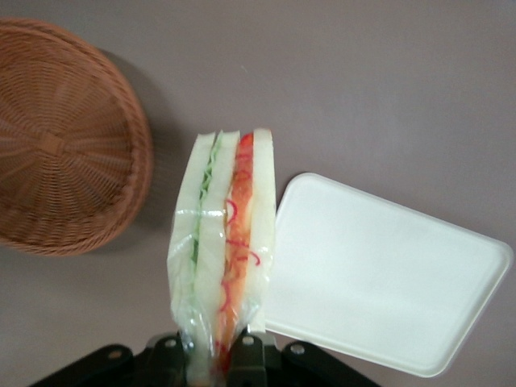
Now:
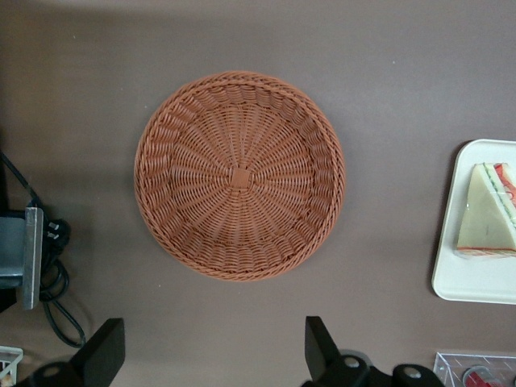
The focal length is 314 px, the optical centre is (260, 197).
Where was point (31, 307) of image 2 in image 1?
out of view
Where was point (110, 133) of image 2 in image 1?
out of view
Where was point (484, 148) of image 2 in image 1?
[317, 186]
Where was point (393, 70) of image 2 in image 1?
[239, 79]
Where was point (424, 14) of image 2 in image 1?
[281, 30]
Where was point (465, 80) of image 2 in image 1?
[311, 111]
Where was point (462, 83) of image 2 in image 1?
[307, 113]
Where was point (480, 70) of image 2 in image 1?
[327, 105]
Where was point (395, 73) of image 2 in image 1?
[240, 83]
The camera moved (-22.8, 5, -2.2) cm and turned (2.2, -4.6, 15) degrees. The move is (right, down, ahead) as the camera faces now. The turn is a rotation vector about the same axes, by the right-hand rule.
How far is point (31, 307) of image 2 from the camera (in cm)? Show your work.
In image 1: out of view, so can't triangulate
Depth by eye ≈ 44.9 cm
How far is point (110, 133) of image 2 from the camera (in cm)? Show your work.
In image 1: out of view, so can't triangulate
Depth by eye ≈ 47.2 cm
